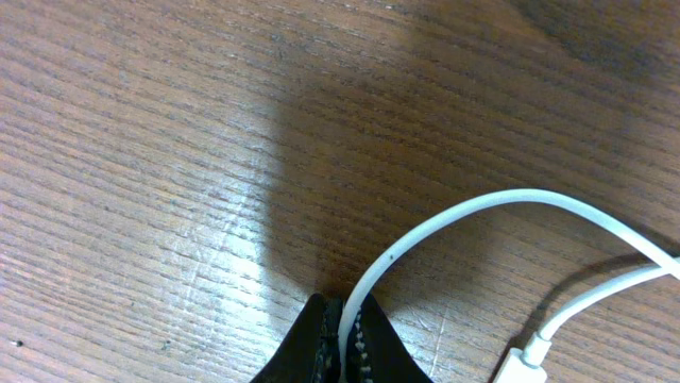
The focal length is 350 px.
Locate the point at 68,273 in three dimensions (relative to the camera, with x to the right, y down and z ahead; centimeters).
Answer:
(-8.3, 2.5, 10.3)

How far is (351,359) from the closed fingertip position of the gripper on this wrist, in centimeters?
1.3

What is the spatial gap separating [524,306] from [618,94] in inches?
2.21

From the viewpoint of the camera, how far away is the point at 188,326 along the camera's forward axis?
4.08 inches

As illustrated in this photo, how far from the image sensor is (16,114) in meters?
0.091

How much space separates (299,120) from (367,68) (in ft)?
0.066

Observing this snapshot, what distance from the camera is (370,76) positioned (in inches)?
3.15

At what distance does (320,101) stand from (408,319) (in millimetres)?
63

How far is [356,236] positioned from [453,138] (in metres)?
0.034

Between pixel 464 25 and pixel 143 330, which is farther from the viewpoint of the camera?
pixel 143 330

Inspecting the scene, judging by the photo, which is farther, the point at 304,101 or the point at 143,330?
the point at 143,330

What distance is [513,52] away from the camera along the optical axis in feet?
0.249

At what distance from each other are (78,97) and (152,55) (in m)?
0.024

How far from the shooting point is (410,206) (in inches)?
3.43

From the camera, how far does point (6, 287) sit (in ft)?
0.349

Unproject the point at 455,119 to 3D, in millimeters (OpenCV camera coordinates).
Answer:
(26, -17, 81)

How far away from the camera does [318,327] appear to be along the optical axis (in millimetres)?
73

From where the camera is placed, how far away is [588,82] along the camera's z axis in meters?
0.076

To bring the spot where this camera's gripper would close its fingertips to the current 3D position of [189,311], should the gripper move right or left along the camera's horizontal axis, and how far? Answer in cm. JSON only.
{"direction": "left", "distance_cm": 4.4}

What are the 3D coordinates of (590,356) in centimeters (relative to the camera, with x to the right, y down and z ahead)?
(6.8, 4.5, 9.4)

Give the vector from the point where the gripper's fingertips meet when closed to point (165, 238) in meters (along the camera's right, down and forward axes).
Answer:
(-0.049, -0.021, 0.001)

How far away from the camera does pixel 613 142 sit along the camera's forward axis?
0.258 feet

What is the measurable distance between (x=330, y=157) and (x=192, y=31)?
0.044 m

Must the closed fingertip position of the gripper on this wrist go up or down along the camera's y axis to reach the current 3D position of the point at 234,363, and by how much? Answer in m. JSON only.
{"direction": "down", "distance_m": 0.019}

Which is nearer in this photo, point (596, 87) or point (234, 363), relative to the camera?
point (596, 87)
